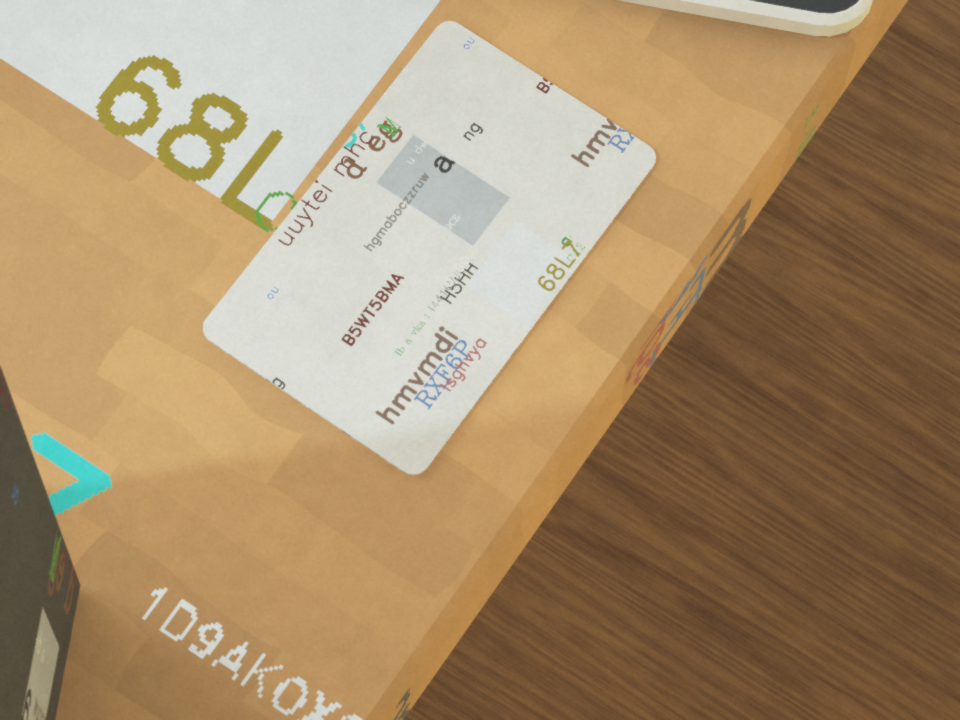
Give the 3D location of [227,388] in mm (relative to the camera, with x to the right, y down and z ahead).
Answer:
(-50, 6, 620)

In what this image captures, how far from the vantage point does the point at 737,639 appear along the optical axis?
131.1 cm

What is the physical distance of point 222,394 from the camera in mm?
620

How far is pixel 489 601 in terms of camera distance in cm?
131.5

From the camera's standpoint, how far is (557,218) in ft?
2.078

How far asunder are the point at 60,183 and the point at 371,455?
0.086m

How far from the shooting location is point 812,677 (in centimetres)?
130.5

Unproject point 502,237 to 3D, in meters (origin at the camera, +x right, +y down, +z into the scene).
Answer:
(0.005, -0.025, 0.632)

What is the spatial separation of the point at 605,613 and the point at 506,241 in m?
0.696

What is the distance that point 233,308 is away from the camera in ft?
2.052

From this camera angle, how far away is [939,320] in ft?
4.470

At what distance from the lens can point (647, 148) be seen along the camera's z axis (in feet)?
2.097

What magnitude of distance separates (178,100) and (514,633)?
2.273ft

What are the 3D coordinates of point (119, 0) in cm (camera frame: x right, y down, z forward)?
(-7.5, -7.5, 65.0)

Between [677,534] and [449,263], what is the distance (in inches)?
27.90

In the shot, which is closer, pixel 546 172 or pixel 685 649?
pixel 546 172

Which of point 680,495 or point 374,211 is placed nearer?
point 374,211

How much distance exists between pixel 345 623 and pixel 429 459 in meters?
0.037

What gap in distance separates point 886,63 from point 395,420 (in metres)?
0.825

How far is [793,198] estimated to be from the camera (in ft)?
4.532
